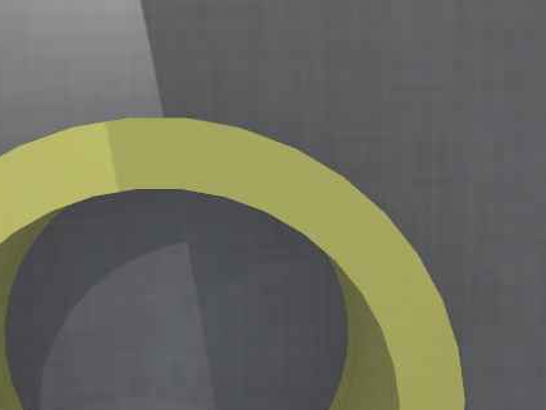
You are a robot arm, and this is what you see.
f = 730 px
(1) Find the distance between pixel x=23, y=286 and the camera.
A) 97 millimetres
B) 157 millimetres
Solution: B) 157 millimetres
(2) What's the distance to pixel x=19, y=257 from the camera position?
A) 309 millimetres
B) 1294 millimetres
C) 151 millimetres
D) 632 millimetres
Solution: C) 151 millimetres
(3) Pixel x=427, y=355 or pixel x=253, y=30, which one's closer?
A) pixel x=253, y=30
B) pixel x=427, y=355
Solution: B) pixel x=427, y=355
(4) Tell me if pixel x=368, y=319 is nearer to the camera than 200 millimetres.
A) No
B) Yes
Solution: B) Yes
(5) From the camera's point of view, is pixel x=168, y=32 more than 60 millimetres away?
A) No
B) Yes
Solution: B) Yes
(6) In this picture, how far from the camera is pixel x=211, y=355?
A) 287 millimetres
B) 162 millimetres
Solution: B) 162 millimetres
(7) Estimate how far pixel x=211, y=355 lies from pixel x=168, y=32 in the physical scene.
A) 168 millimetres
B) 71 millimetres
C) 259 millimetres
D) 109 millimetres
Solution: B) 71 millimetres
